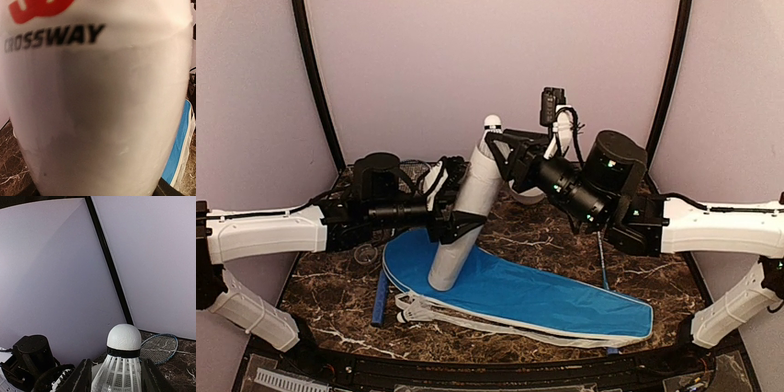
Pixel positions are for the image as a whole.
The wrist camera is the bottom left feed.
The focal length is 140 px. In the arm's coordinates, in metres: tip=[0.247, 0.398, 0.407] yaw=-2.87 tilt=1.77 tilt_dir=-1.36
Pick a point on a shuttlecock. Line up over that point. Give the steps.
Shuttlecock: at (123, 339)
Where the gripper would land: (116, 365)
Offset right in the image ≈ 0.011 m
Offset up in the image ≈ 0.007 m
Image right, in the arm's axes = (cos(yaw), sin(yaw)) = (cos(-2.87), sin(-2.87)) = (-0.963, -0.268)
Image up, in the arm's axes = (-sin(yaw), cos(yaw)) = (0.268, -0.963)
Move = offset right · image right + offset up · image up = 0.011 · (-0.963, -0.268) + 0.007 · (0.268, -0.963) = (-0.009, -0.010) m
New position = tip + move = (0.247, 0.398) + (-0.009, -0.010) = (0.238, 0.388) m
Length of the move = √((-0.009)² + (-0.010)²) = 0.013 m
Lined up before moving (within 0.02 m)? 0.013 < 0.02, so yes
